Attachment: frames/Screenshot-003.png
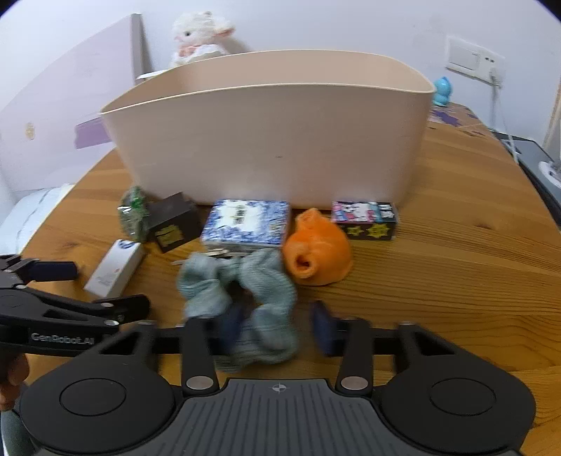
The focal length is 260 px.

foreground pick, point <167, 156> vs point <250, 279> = point <250, 279>
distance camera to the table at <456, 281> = 16.9 centimeters
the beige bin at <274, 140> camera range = 16.5 centimeters
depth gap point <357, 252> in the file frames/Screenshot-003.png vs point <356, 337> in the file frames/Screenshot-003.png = 11.4 centimeters
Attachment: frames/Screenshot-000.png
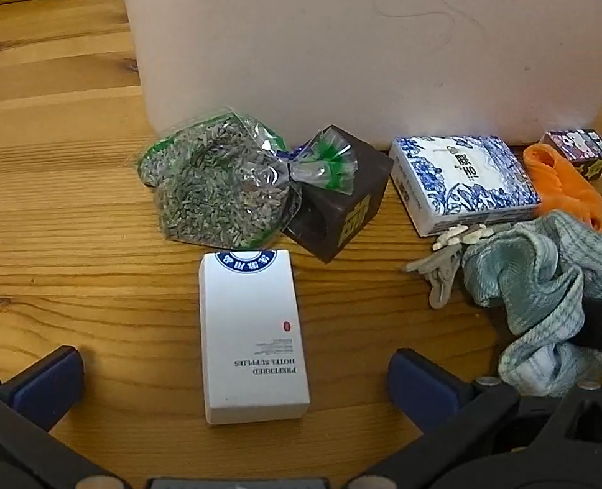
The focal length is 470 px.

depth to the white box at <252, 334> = 14.3 centimeters
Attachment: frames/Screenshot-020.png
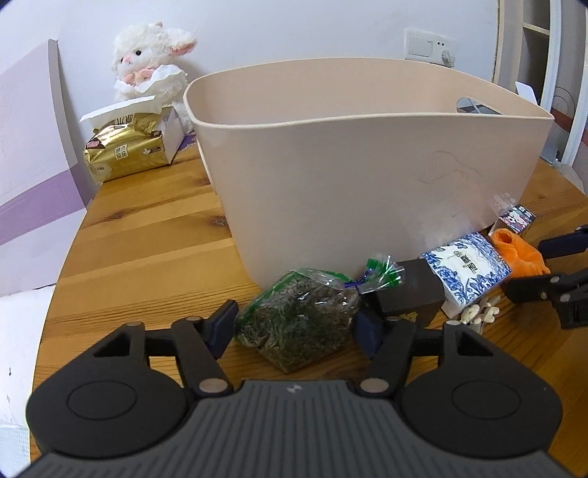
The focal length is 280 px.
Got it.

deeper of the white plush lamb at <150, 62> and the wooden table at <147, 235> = the white plush lamb
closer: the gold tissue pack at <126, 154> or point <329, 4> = the gold tissue pack at <126, 154>
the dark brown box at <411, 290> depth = 13.5 centimeters
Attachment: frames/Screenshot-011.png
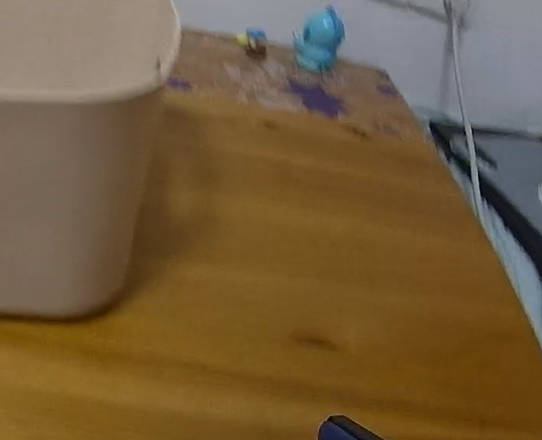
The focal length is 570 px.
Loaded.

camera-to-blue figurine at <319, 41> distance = 58.4 centimeters
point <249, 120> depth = 46.3 centimeters
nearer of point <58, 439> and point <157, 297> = point <58, 439>
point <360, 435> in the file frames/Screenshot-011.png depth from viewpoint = 11.8 centimeters
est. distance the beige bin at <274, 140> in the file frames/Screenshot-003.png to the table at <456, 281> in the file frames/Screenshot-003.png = 17.1 centimeters
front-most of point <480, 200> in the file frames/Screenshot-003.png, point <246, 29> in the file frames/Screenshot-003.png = point <480, 200> in the file frames/Screenshot-003.png
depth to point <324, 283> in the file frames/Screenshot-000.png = 17.6 centimeters
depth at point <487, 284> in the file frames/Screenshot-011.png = 36.1 centimeters
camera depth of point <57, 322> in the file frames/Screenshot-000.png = 15.0 centimeters
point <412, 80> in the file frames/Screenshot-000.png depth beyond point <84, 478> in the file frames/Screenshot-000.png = 12.0 centimeters
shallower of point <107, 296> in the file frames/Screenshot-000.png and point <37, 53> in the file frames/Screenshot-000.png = point <107, 296> in the file frames/Screenshot-000.png
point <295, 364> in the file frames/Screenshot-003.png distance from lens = 14.5 centimeters
